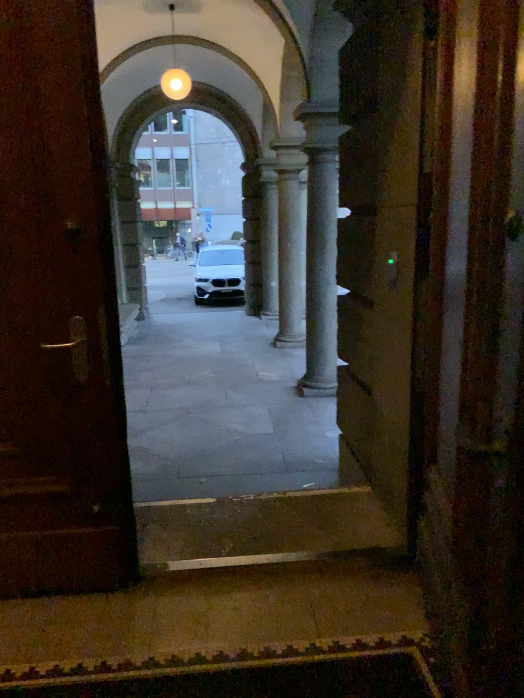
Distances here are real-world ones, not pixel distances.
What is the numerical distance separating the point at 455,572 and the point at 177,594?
1.23m

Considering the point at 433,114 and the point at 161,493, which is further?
the point at 161,493

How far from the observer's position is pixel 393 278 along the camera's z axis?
262cm

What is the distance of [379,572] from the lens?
93.8 inches

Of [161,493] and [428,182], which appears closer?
[428,182]

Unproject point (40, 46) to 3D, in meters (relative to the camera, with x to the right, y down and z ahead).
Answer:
(-0.73, -0.98, 1.91)

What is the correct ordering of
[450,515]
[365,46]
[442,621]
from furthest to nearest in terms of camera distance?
1. [365,46]
2. [442,621]
3. [450,515]

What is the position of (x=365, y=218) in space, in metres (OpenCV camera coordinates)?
(0.57, -0.67, 3.14)

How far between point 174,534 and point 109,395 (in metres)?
0.82

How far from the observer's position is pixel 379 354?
2.89 meters

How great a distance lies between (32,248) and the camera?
205 centimetres

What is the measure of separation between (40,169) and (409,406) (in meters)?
1.70

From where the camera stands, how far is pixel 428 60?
201 cm

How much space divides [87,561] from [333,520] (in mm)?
1124

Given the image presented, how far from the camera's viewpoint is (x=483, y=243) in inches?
46.5

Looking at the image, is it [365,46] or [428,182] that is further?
[365,46]

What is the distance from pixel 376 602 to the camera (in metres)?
2.20

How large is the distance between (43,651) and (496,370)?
179cm

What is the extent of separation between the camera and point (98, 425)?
7.20ft

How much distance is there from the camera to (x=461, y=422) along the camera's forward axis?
133 cm

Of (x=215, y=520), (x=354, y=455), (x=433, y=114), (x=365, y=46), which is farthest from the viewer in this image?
(x=354, y=455)

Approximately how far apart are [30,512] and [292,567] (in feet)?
3.57

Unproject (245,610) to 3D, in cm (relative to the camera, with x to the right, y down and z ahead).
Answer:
(-6, 102, 218)
